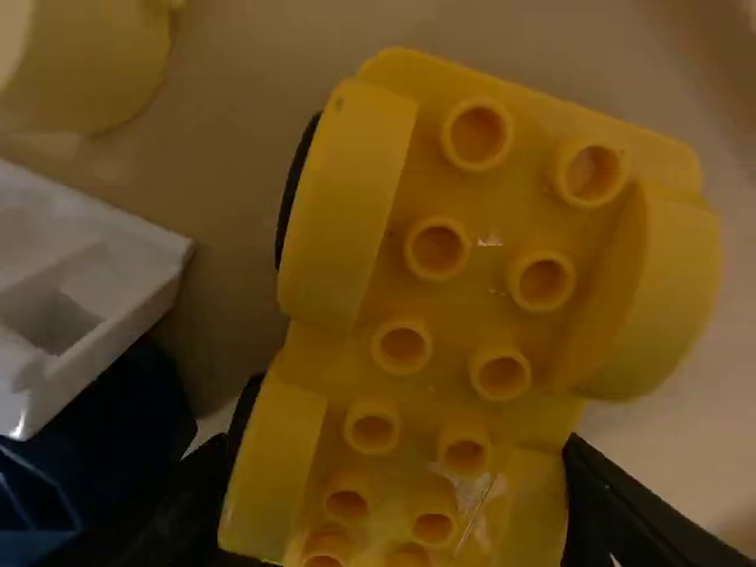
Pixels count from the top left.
Toward the dark blue block seen at (102, 443), the white block seen at (89, 289) must move in the image in this vertical direction: down.
To be horizontally centred in the photo, the white block seen at (89, 289) would need to move right.
To align with the gripper, the dark blue block seen at (102, 443) must be shifted in the image frame to the right.
